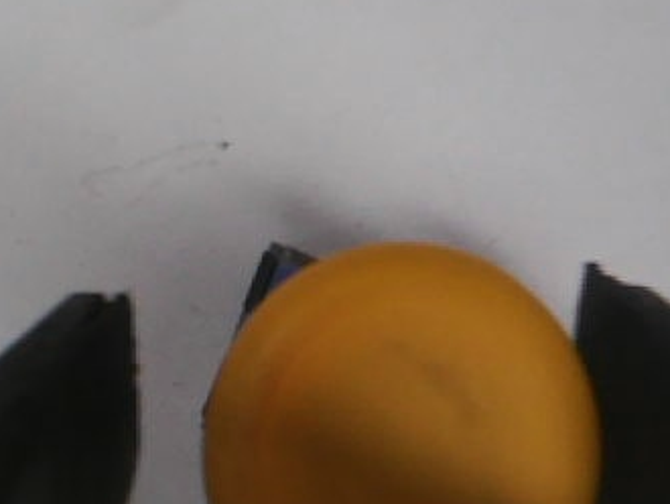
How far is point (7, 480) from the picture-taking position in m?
0.090

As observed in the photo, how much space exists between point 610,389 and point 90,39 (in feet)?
0.344

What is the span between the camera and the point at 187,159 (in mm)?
171

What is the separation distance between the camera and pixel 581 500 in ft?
0.330

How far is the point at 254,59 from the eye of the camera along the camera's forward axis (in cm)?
17.2

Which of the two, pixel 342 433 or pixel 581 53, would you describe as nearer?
pixel 342 433

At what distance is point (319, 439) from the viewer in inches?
3.80

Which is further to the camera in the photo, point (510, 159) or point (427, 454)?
point (510, 159)

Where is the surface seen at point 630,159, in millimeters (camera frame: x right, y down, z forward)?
(53, -17, 178)

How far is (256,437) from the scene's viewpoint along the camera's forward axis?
0.096 metres

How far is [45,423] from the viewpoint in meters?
0.099

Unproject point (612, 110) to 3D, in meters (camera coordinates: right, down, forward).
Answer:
(0.050, -0.025, 0.178)

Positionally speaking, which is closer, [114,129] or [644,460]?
[644,460]

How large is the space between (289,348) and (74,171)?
8.5cm

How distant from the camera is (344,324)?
98 mm

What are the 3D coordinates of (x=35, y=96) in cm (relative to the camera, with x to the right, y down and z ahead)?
(-5.1, -2.6, 16.9)

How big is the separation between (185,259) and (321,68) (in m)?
0.041

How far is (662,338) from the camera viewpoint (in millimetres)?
107

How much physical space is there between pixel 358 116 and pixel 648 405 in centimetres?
8.2
